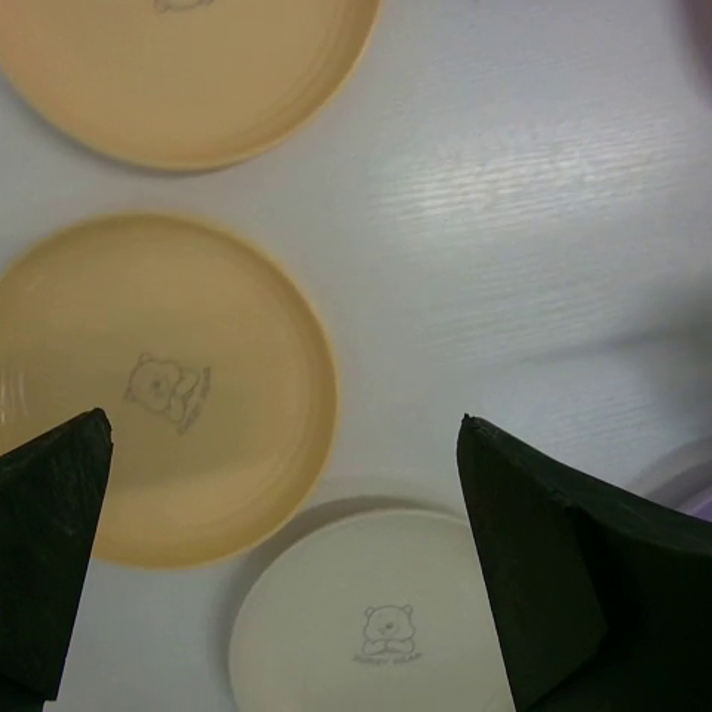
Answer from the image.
<question>If you counted objects on each side of the photo's vertical midline, which side's count, left or right, would include the yellow plate at pixel (156,319)?</question>
<answer>Left.</answer>
<question>Before grasping, the arm should get the yellow plate at pixel (156,319) into the image centre. Should the camera yaw right or left?</question>
<answer>Left.</answer>
